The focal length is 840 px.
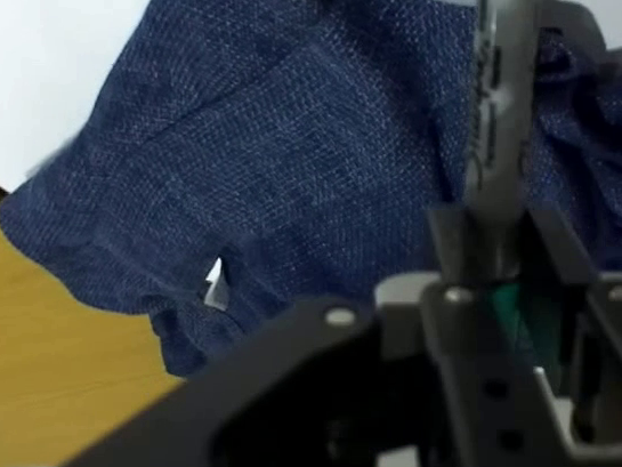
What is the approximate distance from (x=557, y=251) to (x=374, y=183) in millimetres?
273

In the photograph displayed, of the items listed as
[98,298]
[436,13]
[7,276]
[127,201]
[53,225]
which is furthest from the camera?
[7,276]

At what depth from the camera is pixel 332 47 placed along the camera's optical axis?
365 mm

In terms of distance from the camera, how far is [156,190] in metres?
0.49

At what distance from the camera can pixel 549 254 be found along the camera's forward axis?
14.5 centimetres

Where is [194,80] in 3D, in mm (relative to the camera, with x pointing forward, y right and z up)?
(430, -60, 79)

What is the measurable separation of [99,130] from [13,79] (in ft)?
0.27

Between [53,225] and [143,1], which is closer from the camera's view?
[143,1]

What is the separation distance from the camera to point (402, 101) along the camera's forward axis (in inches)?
15.17

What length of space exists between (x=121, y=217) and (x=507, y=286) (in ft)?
1.23

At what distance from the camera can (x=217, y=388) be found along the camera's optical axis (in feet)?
0.35

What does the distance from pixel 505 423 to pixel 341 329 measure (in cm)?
3.1

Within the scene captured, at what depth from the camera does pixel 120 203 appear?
49.9 centimetres

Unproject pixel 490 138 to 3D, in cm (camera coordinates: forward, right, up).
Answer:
(15.3, 3.3, 1.8)

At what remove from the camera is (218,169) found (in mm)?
461

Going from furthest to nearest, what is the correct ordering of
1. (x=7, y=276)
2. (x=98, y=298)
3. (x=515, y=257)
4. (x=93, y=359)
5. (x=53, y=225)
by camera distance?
(x=93, y=359)
(x=7, y=276)
(x=98, y=298)
(x=53, y=225)
(x=515, y=257)

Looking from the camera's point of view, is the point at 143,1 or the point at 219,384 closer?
the point at 219,384

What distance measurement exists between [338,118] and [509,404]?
31.8cm

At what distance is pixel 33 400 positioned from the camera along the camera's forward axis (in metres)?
1.06

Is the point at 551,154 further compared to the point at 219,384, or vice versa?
the point at 551,154

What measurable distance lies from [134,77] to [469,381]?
39.2 centimetres

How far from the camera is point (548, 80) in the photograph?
373 mm

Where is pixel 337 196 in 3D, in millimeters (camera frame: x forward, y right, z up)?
(433, 14, 19)
